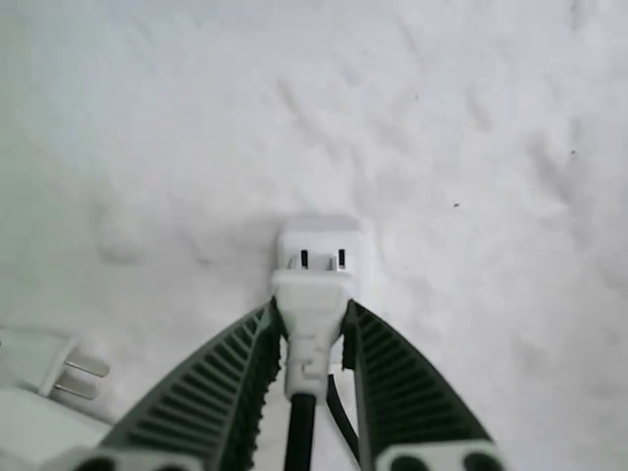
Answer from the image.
As the crow flies, the surface at (23,373) to the surface at (110,183) is 8.9 cm.
Between the surface at (242,227) and the surface at (270,363), the one closer to the camera is the surface at (270,363).
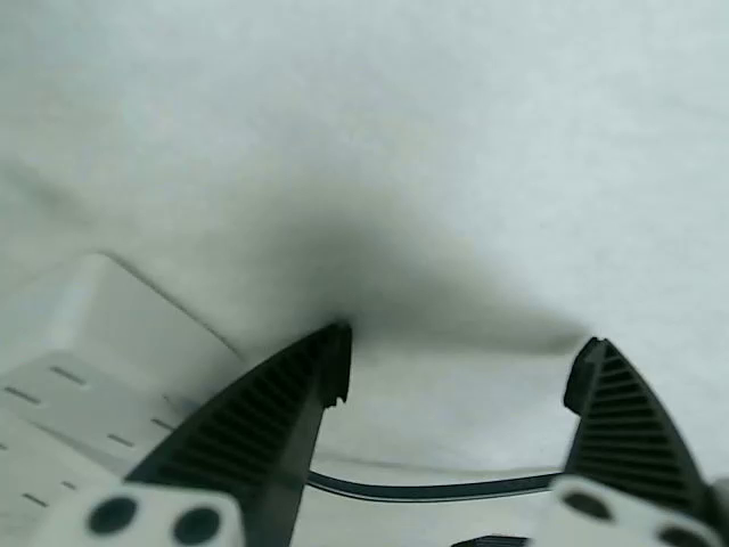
As the crow flies, the surface at (424,451) to the surface at (431,145) is 12.5 cm.
Between the surface at (399,154) and the surface at (424,451), the one closer to the camera is the surface at (399,154).
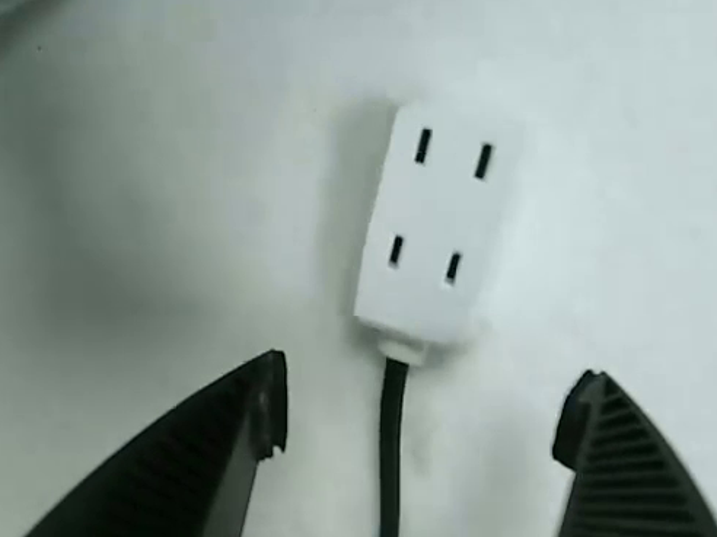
As the crow flies, the surface at (442,8) to the surface at (295,101) is 3.9 cm.
Between the surface at (442,8) and the surface at (18,386), the one closer to the camera is the surface at (442,8).
